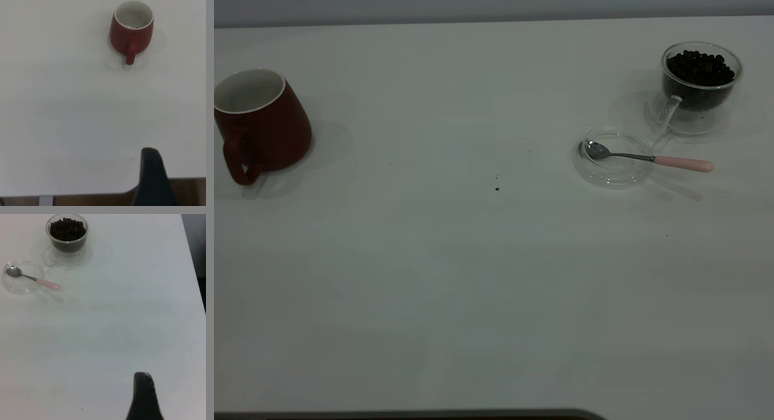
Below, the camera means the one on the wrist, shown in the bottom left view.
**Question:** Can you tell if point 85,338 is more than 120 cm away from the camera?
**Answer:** No

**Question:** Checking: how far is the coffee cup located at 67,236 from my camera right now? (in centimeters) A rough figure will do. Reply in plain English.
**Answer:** That's 54 cm.

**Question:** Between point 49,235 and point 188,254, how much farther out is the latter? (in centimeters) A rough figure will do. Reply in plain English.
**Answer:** Just about 9 cm.

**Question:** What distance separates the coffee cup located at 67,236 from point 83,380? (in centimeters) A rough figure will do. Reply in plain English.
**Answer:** Straight line: 30 cm.

